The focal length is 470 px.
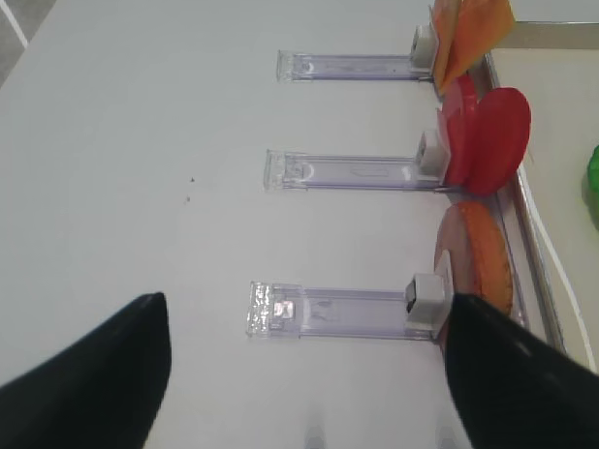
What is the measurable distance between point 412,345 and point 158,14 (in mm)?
461

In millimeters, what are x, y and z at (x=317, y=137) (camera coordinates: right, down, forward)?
(16, -79, 428)

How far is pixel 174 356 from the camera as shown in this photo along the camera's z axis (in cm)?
32.6

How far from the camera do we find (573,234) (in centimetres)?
35.9

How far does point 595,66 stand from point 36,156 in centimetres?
53.3

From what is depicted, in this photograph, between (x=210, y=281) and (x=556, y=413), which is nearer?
(x=556, y=413)

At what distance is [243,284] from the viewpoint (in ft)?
1.16

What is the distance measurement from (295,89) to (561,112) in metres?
0.25

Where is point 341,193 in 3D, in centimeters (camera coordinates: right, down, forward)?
(3.5, -2.6, 39.3)

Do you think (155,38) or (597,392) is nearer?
(597,392)

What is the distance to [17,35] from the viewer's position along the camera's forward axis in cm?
52.6

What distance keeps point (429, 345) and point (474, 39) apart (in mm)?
258

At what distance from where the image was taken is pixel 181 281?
0.36 meters

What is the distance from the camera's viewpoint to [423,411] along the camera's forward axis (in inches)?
11.82

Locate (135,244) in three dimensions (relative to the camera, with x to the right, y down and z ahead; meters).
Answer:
(-0.129, 0.015, 0.377)

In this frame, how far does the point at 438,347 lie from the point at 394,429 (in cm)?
6.0

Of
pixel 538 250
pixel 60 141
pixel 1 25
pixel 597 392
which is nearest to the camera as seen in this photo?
pixel 597 392

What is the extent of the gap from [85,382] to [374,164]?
1.135 ft

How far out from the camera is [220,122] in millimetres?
445

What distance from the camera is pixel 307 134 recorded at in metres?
0.43

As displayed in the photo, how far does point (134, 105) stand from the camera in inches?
18.22

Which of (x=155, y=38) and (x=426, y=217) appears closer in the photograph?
(x=426, y=217)

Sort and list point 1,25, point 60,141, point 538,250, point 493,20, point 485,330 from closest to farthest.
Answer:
1. point 485,330
2. point 538,250
3. point 493,20
4. point 60,141
5. point 1,25
